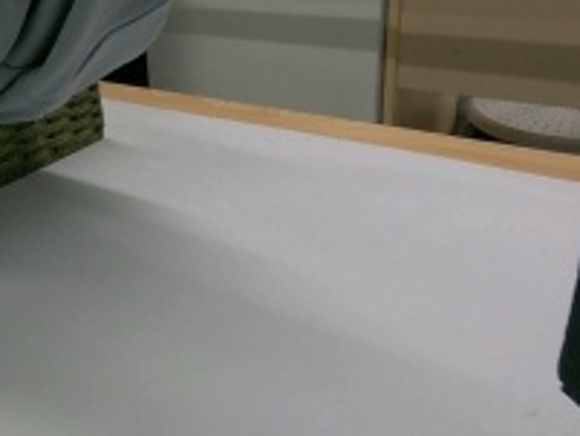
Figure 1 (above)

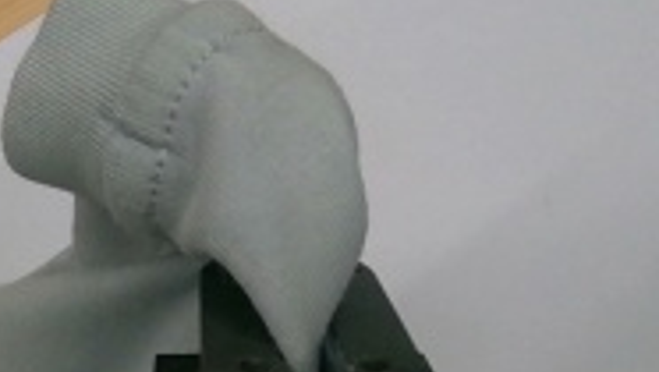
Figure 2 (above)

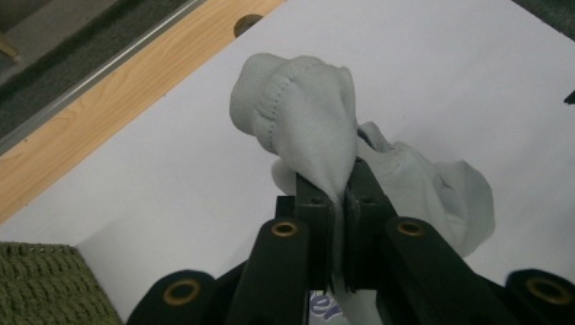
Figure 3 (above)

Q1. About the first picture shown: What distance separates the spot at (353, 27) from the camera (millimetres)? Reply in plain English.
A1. Roughly 1500 millimeters from the viewpoint.

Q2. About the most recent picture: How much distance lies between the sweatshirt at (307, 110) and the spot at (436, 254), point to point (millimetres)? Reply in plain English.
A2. It comes to 52 millimeters.

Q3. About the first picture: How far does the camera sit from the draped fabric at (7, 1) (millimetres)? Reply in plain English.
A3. Close to 270 millimeters.

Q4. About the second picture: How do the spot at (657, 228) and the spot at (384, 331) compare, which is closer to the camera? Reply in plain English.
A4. The nearer one is the spot at (384, 331).

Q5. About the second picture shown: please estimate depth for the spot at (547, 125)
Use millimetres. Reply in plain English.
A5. The camera is 372 millimeters from the spot at (547, 125).

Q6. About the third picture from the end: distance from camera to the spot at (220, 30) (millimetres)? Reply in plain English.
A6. 1645 millimeters, roughly.

